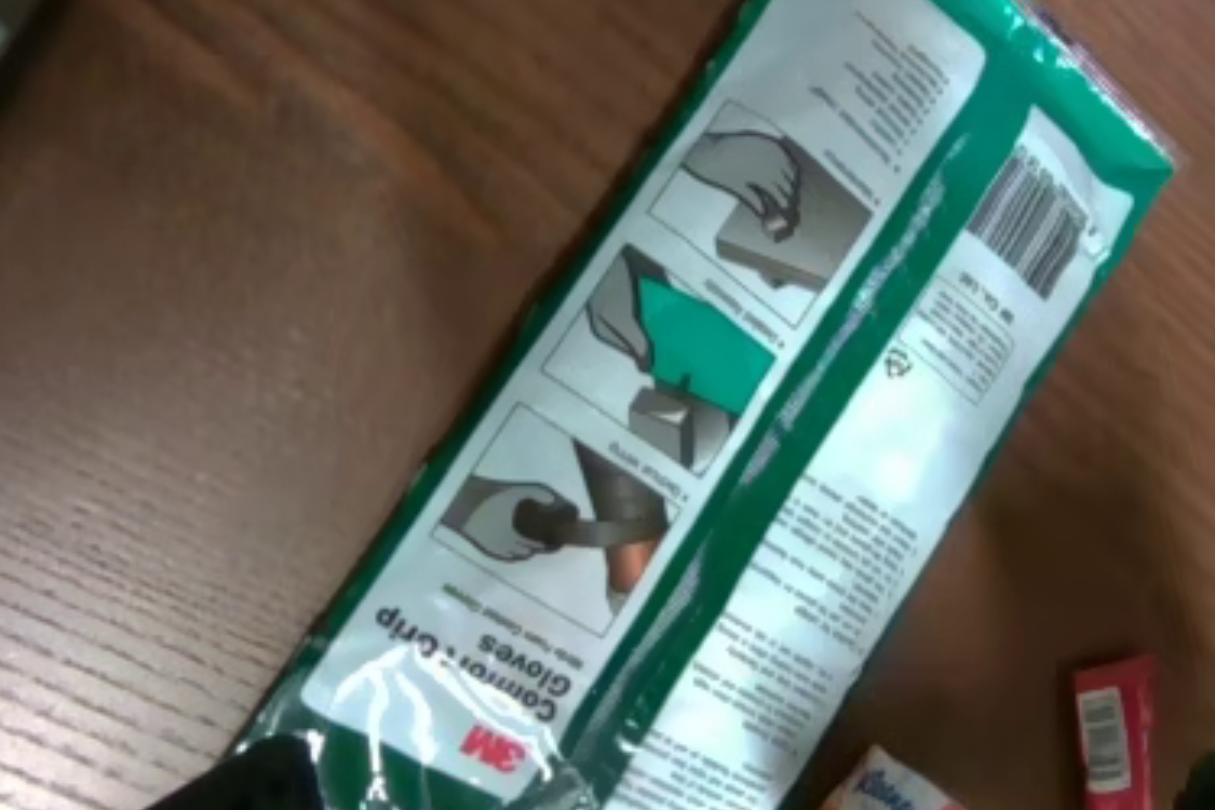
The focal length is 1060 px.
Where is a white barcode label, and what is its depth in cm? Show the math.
Pixel: (1103, 720)
Edge pixels: (1098, 692), (1112, 791)
Span in the image = sqrt((1112 - 1098)^2 + (791 - 692)^2) = 100 px
True span ≈ 3.3 cm
Depth = focal length * true span / span in the image = 1060 * 3.3 / 100 = 35.0 cm
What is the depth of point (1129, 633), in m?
0.351
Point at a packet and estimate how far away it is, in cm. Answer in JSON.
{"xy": [575, 669], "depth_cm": 26.6}
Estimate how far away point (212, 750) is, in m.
0.248
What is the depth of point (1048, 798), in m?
0.344
